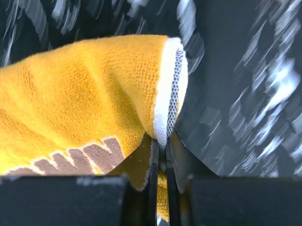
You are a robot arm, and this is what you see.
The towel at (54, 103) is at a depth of 5.7 inches.
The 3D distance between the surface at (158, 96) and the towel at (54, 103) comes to 2.5 inches.
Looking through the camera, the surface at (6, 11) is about 6.7 inches away.
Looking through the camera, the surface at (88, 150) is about 6.4 inches away.
